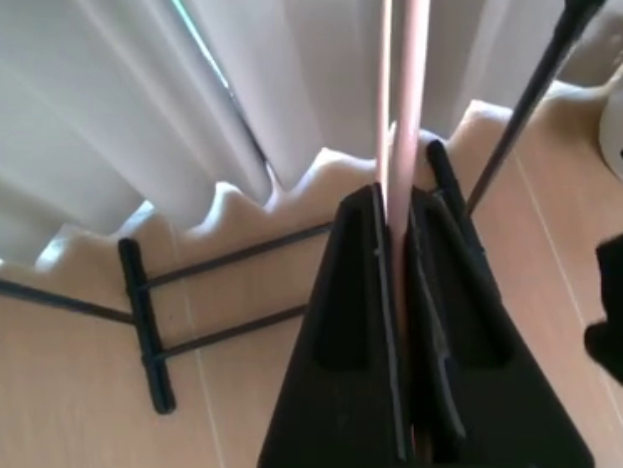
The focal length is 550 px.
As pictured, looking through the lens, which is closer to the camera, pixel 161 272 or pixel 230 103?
pixel 230 103

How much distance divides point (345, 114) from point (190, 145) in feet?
1.05

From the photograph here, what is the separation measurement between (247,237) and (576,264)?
771mm

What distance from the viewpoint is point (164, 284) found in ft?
4.35

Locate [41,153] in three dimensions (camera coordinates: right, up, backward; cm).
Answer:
(-45.9, 13.7, -96.1)

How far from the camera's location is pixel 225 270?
132.0cm

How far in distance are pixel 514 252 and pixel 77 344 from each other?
3.392 feet

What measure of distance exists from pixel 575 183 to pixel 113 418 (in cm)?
119.1

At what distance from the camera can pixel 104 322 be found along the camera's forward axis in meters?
1.31

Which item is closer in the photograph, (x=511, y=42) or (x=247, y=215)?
(x=511, y=42)

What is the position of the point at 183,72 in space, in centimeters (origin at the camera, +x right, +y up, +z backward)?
(-18.8, 23.9, -82.1)

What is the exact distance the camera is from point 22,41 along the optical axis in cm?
70.5

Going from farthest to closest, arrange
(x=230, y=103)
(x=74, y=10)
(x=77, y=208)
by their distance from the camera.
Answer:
1. (x=77, y=208)
2. (x=230, y=103)
3. (x=74, y=10)

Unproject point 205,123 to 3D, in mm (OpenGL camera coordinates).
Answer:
(-186, 196, -980)

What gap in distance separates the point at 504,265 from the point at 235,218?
65.0 cm

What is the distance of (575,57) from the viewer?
112.1 centimetres

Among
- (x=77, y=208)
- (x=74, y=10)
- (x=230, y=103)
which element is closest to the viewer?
(x=74, y=10)

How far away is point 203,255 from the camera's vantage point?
133.7cm

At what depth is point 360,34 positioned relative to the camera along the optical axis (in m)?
0.85

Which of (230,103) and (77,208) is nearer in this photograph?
(230,103)

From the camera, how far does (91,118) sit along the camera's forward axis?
34.85 inches

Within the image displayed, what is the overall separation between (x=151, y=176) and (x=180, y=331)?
38.2 centimetres

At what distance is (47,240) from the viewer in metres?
1.33
